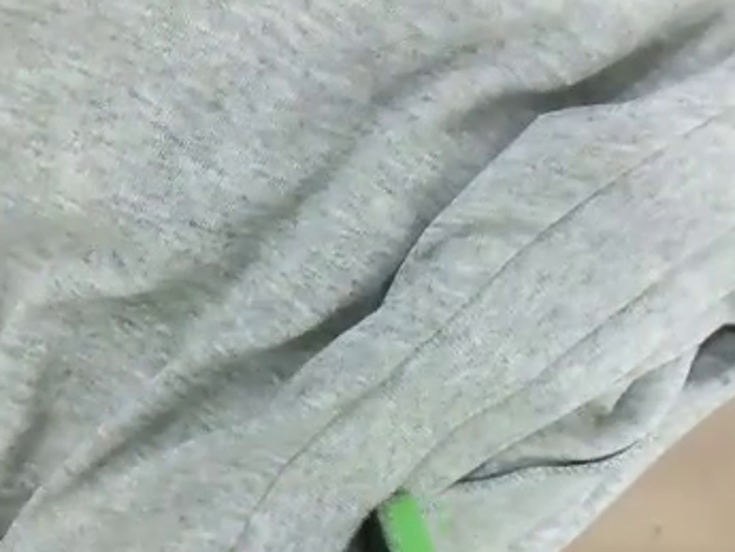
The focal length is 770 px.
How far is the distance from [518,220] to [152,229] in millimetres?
57

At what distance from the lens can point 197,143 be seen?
119 millimetres

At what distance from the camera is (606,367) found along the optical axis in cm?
12.3

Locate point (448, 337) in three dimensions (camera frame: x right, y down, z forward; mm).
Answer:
(12, 9, 119)

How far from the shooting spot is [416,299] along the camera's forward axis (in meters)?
0.119

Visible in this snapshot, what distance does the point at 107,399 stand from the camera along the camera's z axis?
12.5cm

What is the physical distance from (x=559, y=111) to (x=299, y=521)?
7.8cm

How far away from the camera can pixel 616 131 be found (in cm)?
11.2

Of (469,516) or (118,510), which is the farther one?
(469,516)

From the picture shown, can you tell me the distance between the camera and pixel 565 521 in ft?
0.493

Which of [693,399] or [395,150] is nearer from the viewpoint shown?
[395,150]

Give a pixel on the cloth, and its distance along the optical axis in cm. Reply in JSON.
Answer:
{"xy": [295, 224], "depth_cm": 12.2}

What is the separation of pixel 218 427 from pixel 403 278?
0.125 feet

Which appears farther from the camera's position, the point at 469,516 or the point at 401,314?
the point at 469,516

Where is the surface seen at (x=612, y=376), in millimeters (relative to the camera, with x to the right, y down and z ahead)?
(41, 16, 125)

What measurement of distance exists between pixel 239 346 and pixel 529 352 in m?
0.046

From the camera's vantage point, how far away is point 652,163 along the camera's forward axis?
0.112 metres

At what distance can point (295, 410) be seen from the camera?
0.120 metres
